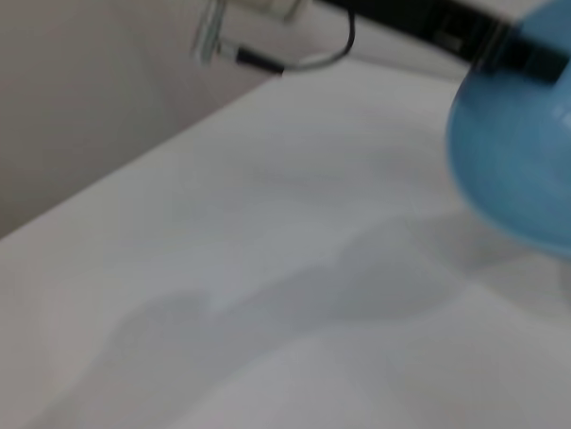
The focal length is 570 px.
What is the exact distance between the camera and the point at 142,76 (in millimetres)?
1170

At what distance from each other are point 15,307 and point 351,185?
1.081ft

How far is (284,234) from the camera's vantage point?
48.2 centimetres

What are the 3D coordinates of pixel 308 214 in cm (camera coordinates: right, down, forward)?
(2.0, 0.0, 49.4)

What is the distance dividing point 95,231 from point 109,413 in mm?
259

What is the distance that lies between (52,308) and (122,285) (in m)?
0.067

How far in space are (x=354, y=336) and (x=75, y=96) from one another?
876 millimetres

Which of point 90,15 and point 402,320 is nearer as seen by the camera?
point 402,320

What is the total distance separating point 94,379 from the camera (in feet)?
1.375

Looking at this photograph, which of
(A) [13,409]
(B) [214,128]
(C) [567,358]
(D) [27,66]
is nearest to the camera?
(C) [567,358]

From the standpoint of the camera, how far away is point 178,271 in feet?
1.611

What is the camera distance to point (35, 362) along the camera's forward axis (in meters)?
0.460

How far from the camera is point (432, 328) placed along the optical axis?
0.350 metres

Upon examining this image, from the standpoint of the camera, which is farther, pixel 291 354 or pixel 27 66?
pixel 27 66

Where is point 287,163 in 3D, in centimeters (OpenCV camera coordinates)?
(0.2, -5.2, 57.9)

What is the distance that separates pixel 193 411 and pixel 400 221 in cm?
20.6

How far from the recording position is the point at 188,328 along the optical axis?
1.404 feet

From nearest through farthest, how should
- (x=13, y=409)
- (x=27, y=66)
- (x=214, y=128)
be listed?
(x=13, y=409), (x=214, y=128), (x=27, y=66)

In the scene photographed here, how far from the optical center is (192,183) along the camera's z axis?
0.613 metres

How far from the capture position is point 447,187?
45.9cm

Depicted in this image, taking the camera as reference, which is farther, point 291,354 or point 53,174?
point 53,174

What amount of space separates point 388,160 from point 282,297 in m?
0.179

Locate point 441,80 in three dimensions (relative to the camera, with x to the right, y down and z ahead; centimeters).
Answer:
(16.2, -13.9, 59.7)
